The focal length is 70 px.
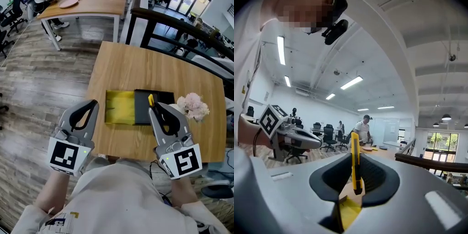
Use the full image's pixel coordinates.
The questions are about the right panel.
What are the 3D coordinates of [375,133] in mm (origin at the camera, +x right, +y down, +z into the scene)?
(2074, 1493, 5660)

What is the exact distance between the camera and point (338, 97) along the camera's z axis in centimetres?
600.8

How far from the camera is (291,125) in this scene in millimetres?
187

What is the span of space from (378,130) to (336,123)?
3.71 meters

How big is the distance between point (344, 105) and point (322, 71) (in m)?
3.69

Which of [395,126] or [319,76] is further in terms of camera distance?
[395,126]

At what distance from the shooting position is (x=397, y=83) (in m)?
2.94

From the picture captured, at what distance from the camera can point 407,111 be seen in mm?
4153

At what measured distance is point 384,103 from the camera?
542.1 cm

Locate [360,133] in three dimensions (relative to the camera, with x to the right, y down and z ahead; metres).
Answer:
(0.305, 0.539, 2.106)

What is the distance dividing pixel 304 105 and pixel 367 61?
15.892ft

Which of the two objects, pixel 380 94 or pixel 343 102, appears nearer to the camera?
pixel 380 94

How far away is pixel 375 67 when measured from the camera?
2.42m

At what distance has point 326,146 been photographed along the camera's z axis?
2.97 meters

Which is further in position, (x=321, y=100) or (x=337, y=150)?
(x=321, y=100)

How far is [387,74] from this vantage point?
2.58 m

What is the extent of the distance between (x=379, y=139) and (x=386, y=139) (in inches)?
21.72

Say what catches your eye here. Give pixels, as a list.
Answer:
- utility knife (355,160)
